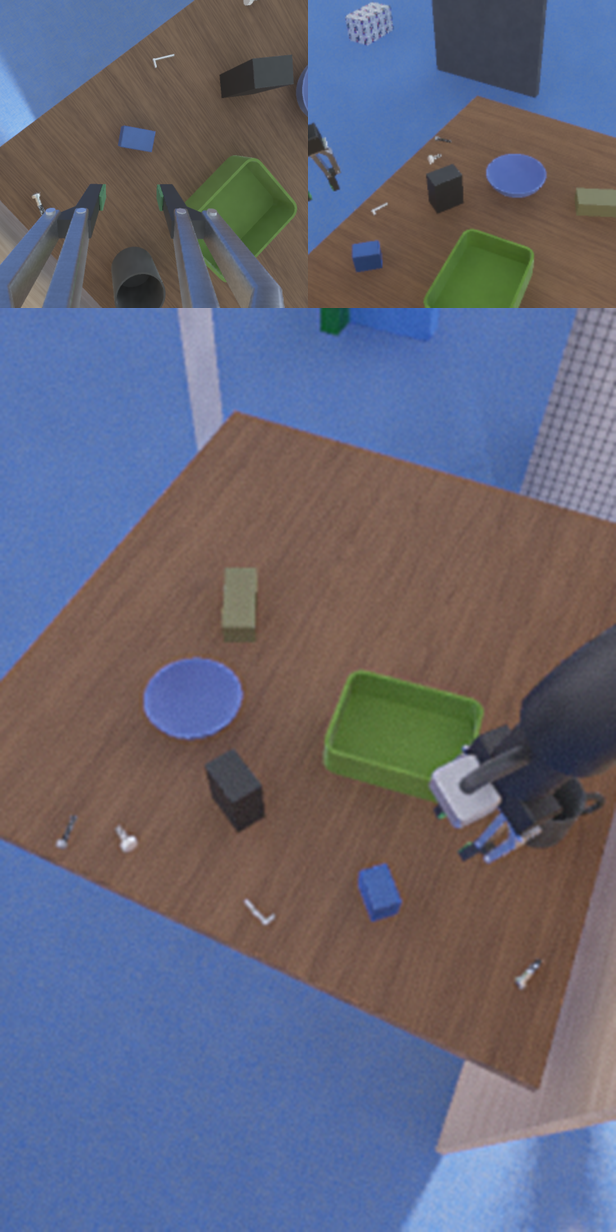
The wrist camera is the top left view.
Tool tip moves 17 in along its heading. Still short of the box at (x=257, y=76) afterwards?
no
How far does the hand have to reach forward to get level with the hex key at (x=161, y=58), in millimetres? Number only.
276
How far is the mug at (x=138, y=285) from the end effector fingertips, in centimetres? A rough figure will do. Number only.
35
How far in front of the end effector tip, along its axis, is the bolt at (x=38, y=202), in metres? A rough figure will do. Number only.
0.20
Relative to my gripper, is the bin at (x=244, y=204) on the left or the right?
right
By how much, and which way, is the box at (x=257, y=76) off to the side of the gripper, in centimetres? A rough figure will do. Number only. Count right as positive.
19
